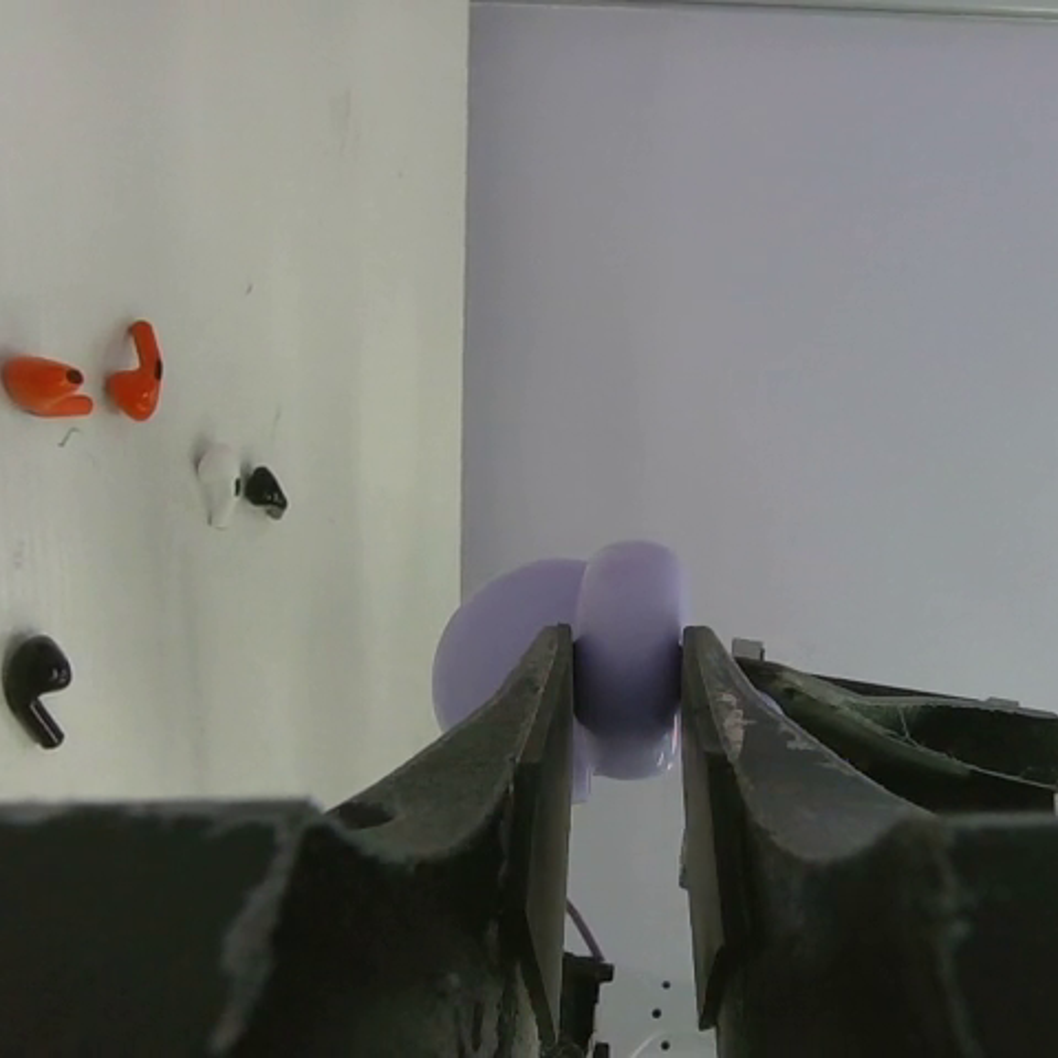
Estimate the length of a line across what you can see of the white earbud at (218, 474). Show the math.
True size ≈ 3.2 cm
Edge pixels: (214, 444), (226, 524)
Apparent size = sqrt((226 - 214)^2 + (524 - 444)^2) = 81 px
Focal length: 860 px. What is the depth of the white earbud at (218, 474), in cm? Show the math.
Distance from the camera = focal length * true size / apparent size = 860 * 3.2 / 81 = 34.0 cm
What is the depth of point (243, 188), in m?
0.34
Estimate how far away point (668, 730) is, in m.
0.15
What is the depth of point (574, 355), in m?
0.80
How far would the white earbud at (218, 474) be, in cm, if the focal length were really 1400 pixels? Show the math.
Distance from the camera = focal length * true size / apparent size = 1400 * 3.2 / 81 = 55.3 cm
